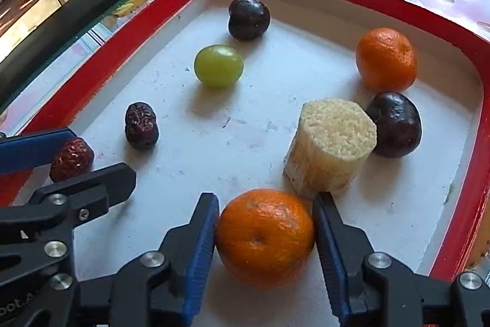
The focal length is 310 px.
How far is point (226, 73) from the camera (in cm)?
15.6
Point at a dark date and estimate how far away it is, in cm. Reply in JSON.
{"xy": [75, 157], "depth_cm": 13.8}
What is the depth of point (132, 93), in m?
0.175
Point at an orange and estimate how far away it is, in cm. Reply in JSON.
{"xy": [265, 232], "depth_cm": 9.5}
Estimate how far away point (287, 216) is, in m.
0.098
